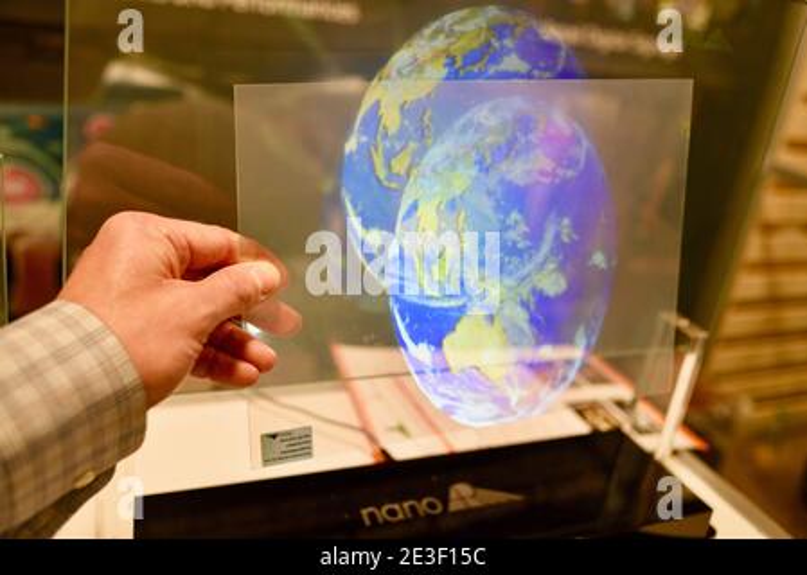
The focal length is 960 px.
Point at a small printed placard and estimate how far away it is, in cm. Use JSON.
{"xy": [286, 446], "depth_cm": 80.4}
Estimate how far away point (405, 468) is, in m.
0.878
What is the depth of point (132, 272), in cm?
68.0
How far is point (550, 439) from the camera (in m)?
0.935
